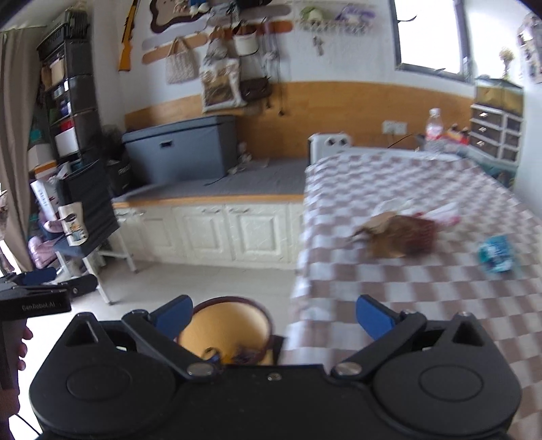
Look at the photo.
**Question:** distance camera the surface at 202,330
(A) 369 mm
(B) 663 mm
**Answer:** (B) 663 mm

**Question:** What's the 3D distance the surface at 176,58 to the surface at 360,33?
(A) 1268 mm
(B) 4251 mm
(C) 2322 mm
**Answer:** (A) 1268 mm

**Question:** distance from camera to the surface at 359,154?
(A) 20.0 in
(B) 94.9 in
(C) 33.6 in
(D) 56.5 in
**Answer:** (C) 33.6 in

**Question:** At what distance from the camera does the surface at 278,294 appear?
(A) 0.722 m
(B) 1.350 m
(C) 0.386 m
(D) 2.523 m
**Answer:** (B) 1.350 m

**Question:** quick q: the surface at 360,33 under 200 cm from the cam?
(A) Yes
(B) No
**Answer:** (A) Yes

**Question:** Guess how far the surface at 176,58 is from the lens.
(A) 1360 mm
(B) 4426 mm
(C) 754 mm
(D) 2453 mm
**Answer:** (A) 1360 mm

